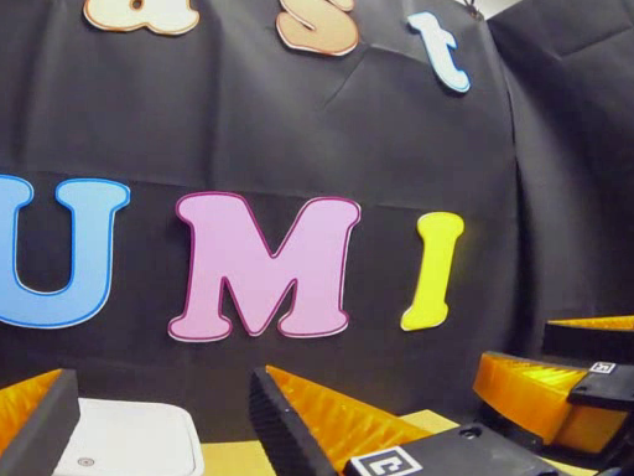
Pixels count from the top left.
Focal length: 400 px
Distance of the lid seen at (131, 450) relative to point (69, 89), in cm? 65.5 centimetres
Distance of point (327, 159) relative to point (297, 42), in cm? 29.4 centimetres
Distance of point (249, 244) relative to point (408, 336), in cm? 47.8 centimetres
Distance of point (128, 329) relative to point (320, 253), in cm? 39.5 centimetres
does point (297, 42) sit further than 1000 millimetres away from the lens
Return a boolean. false
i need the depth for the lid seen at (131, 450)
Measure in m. 0.304 metres
